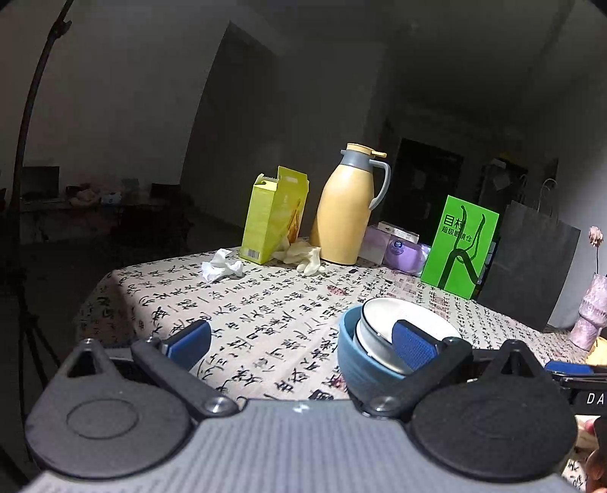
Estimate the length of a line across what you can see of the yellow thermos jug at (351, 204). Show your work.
True size ≈ 13.8 cm
Opposite edges: (322, 192), (370, 213)
Size in the image = √((370 − 322)² + (213 − 192)²) = 52 px
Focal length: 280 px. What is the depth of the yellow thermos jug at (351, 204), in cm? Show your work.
Depth = focal length × true size ÷ size in the image = 280 × 13.8 ÷ 52 = 74.3 cm
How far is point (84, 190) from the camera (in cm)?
151.8
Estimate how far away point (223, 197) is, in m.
3.454
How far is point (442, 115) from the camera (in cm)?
347.0
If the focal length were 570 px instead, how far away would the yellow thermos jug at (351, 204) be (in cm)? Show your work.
Depth = focal length × true size ÷ size in the image = 570 × 13.8 ÷ 52 = 151.3 cm
